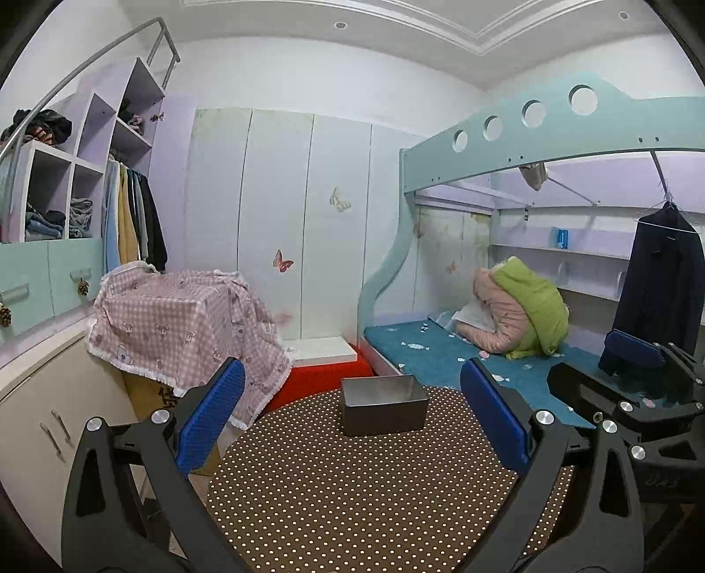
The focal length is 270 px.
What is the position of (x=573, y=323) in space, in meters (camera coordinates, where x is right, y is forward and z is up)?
(1.447, 1.329, -0.262)

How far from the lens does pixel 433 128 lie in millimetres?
1788

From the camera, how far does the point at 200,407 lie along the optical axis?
0.245 ft

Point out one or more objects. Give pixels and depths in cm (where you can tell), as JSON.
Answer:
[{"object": "grey metal box", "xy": [384, 410], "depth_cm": 40.3}, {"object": "brown dotted cloth", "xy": [361, 503], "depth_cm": 26.4}, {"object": "teal mattress", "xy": [463, 357]}]

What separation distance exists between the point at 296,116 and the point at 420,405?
5.597 ft

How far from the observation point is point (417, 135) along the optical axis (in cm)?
173.8

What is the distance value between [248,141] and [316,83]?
2.066 feet

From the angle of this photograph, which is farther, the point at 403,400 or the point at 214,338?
the point at 214,338

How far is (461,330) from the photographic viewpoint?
161.6cm

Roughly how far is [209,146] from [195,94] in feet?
1.408

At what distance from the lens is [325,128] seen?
153.2 centimetres

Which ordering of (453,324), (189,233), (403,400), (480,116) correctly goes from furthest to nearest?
(453,324), (189,233), (480,116), (403,400)

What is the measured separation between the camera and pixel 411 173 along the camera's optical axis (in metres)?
1.609

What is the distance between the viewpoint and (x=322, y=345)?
5.258ft

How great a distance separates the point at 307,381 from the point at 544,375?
1.240m

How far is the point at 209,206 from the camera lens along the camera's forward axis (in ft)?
4.545

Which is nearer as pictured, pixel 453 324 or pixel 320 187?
pixel 320 187

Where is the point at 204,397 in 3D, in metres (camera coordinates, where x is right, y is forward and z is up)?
(-0.053, 0.080, -0.040)
